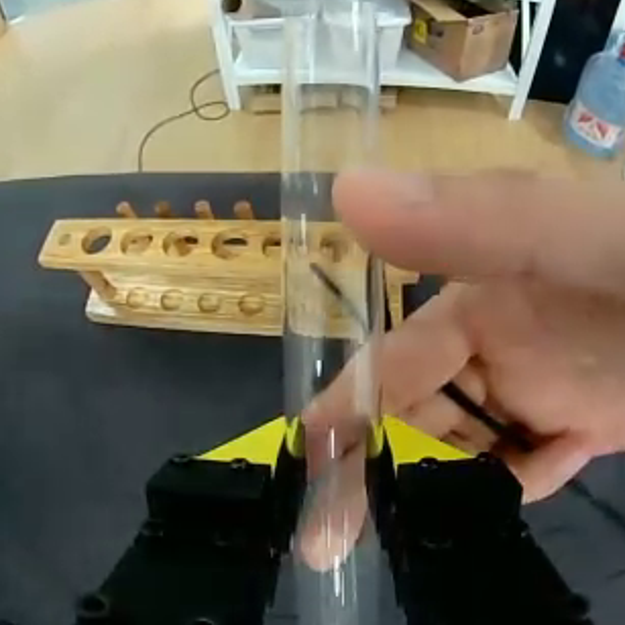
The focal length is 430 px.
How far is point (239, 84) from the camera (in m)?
1.542
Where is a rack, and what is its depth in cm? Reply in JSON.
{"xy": [412, 66], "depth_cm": 150.1}
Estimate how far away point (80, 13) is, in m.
2.416
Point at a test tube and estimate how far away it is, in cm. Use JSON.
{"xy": [330, 64], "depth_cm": 9.6}
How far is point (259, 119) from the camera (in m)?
1.612
